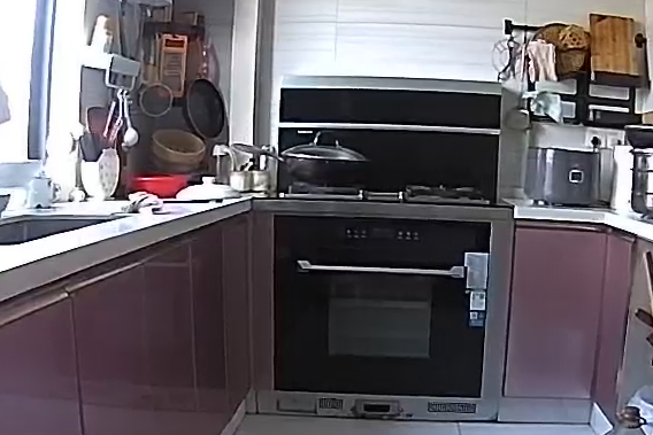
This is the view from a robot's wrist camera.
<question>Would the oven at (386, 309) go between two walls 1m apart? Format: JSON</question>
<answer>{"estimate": true}</answer>
